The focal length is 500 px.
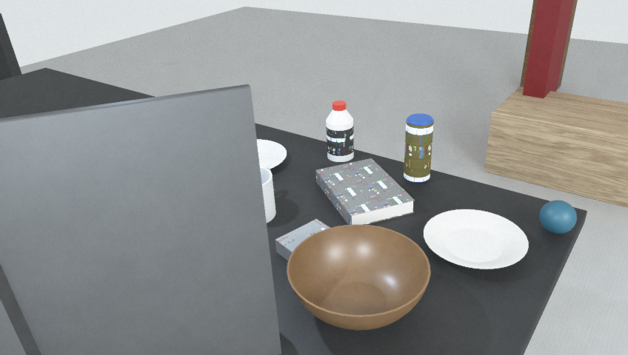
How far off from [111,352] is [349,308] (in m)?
0.335

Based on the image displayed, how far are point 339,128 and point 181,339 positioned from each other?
0.657 m

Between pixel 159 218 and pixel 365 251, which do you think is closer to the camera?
pixel 159 218

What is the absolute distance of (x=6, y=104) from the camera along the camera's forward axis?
61.89 inches

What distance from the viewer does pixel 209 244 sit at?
0.470 metres

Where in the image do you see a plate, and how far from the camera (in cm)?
[475,239], 84.4 cm

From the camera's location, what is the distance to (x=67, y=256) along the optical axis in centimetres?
43.5

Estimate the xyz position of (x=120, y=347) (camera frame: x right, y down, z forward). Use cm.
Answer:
(-19.1, 16.8, 49.6)

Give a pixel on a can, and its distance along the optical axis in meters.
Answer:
[418, 147], 0.980 meters

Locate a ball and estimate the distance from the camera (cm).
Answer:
(558, 217), 82.1 cm

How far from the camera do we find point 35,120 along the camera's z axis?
377 mm

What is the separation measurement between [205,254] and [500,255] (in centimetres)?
52.1

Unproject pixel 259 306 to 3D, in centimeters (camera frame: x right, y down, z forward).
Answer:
(-5.7, 13.4, 52.3)

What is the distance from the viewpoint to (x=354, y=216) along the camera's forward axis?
0.889 m

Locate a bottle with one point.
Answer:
[340,133]

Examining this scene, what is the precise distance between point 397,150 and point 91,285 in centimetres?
233.9

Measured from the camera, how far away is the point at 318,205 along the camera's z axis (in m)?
0.970

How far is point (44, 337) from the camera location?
46.6 centimetres

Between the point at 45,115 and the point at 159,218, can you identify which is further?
the point at 159,218

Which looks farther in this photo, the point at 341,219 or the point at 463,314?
the point at 341,219

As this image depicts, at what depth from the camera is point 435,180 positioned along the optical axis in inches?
40.60
